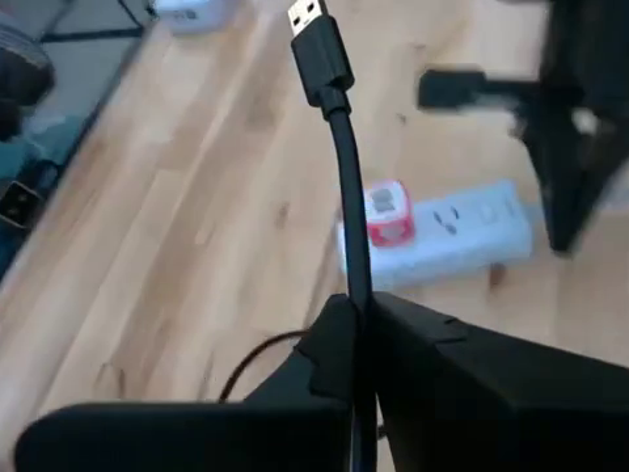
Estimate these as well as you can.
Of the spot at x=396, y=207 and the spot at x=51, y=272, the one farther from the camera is the spot at x=51, y=272.
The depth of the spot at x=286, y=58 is 49.8 centimetres.
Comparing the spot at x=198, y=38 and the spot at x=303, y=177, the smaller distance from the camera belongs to the spot at x=303, y=177.
